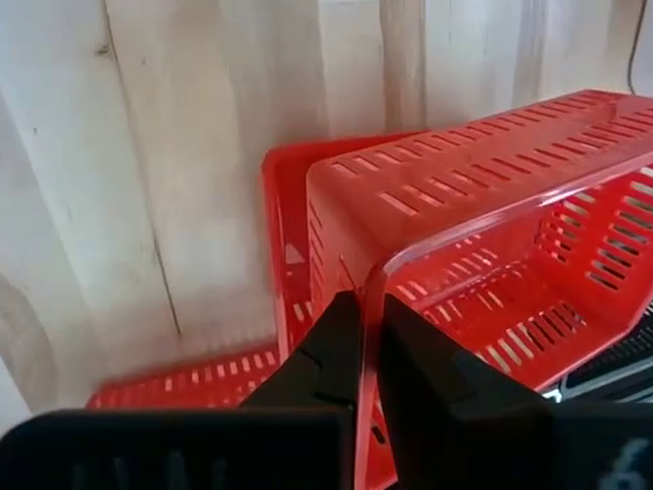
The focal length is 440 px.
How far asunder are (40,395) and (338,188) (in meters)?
0.211

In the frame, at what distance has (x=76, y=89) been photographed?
0.609ft

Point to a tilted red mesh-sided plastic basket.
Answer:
(540, 218)

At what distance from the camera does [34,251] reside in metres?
0.205

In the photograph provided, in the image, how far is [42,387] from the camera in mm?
232

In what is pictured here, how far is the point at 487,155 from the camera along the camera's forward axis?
0.430 ft

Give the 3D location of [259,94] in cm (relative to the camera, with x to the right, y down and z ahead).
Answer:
(-3.1, -7.0, 20.8)

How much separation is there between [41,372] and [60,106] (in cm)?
13.4

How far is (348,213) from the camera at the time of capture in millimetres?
110

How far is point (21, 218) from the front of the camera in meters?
0.198

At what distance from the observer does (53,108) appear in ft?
0.610

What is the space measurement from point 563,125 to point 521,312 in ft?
0.318

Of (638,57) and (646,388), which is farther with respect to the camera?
(646,388)

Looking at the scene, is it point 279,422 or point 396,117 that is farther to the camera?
point 396,117

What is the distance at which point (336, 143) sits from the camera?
21.4 centimetres

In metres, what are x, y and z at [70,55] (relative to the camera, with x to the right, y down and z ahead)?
(-0.104, -0.077, 0.180)

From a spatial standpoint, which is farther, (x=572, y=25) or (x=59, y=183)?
(x=572, y=25)

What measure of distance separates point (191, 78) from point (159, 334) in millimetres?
132
